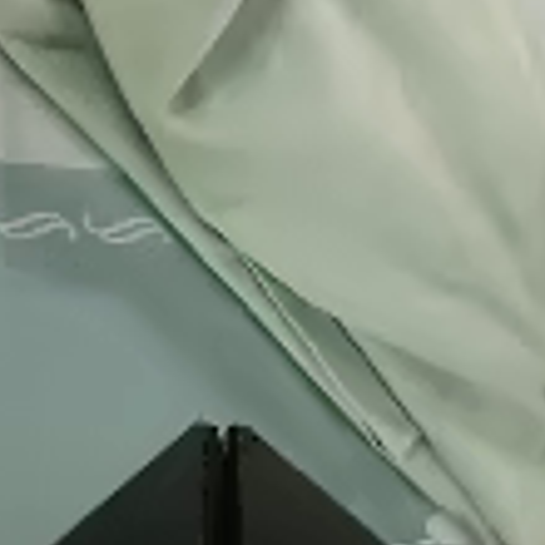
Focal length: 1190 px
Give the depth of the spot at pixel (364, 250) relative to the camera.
The depth is 437 millimeters.
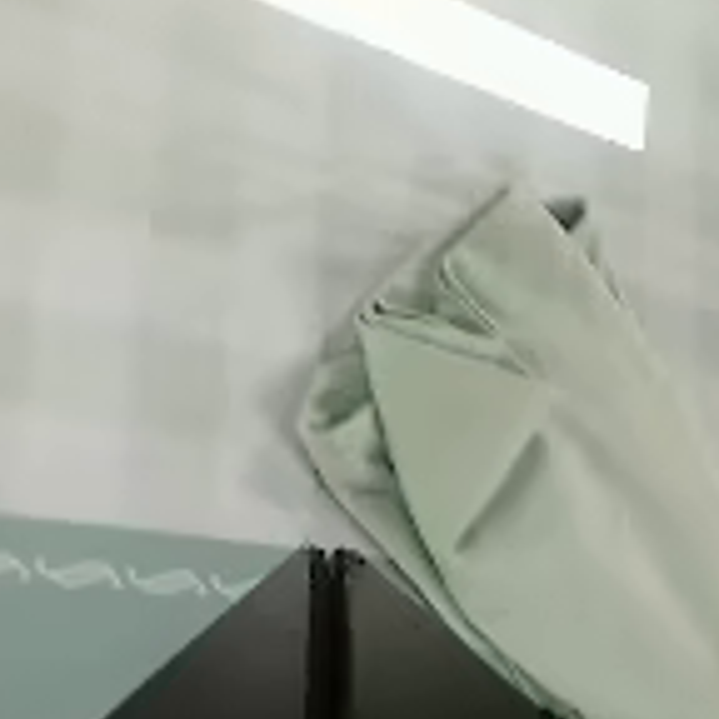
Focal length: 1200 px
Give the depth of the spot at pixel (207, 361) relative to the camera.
The depth is 478 millimeters.
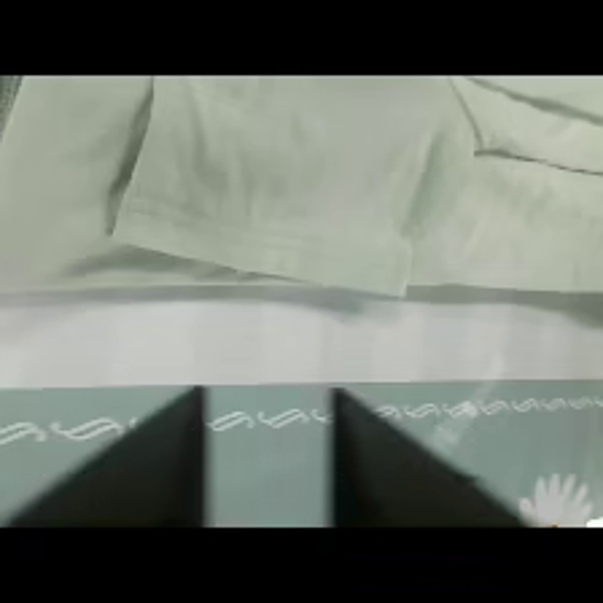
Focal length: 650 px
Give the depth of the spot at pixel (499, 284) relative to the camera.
The depth is 439 millimeters.
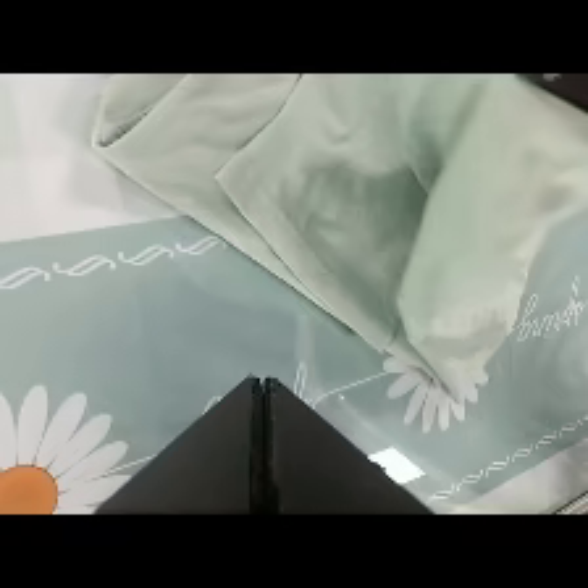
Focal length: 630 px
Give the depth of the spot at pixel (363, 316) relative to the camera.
The depth is 449 millimeters.
